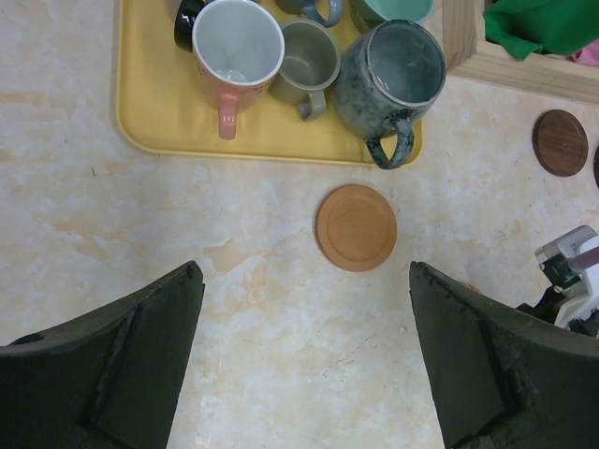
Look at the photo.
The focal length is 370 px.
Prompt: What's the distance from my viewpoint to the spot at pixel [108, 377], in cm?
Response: 7.9

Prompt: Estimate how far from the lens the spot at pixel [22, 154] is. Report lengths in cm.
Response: 30.0

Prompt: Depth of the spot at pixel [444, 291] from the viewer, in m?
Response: 0.112

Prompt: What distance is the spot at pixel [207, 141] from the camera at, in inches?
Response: 13.5

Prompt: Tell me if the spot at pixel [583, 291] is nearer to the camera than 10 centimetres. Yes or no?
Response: no

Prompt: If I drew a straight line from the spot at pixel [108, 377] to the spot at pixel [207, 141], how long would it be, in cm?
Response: 29.0

